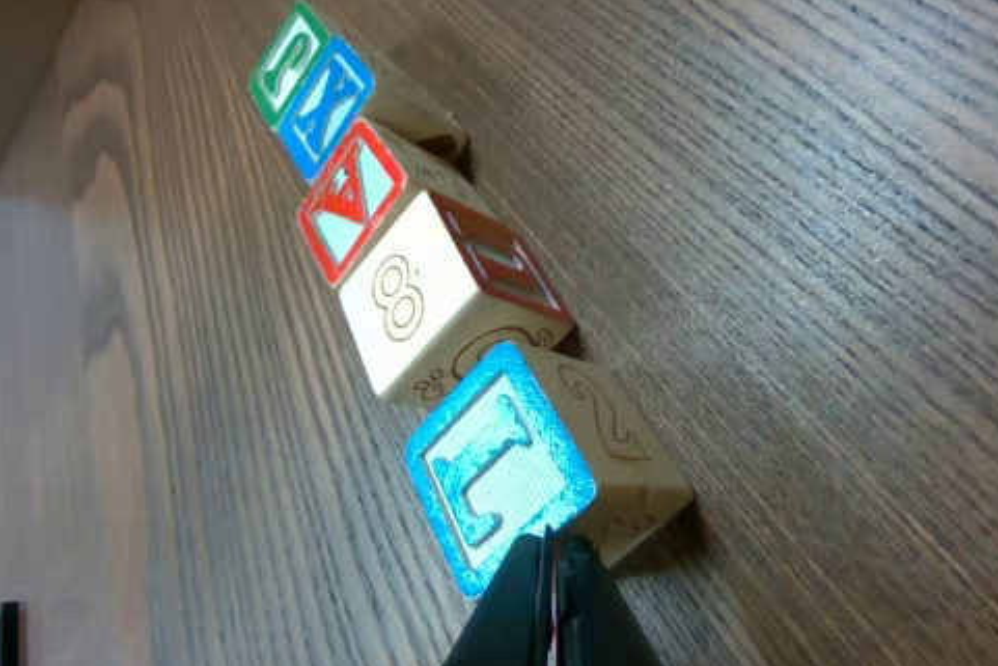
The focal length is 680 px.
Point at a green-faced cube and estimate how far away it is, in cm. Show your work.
Pixel: (281, 71)
Edge pixels: (260, 109), (316, 14)
Apparent size = sqrt((316 - 260)^2 + (109 - 14)^2) = 110 px
Real size ≈ 2.9 cm
Distance = focal length * real size / apparent size = 680 * 2.9 / 110 = 17.9 cm
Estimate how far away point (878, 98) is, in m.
0.11
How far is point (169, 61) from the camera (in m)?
0.33
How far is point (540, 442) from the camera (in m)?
0.10
